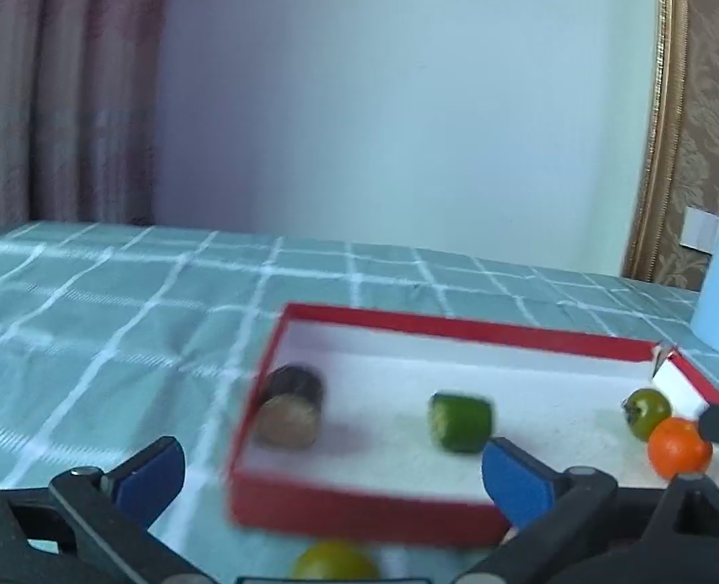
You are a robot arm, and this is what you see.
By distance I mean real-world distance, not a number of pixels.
Between the spot at pixel <652, 390> and the spot at pixel <269, 384>, how far is it?
Answer: I'd say 24.6 centimetres.
Depth estimate for the spot at pixel <194, 180>, please.
Answer: 126.0 centimetres.
how much further back is the spot at pixel <214, 191> compared to the spot at pixel <41, 162>
Answer: Close to 40.4 centimetres.
What distance is the spot at pixel <392, 399> from the camera at?
Answer: It's about 30.4 centimetres away.
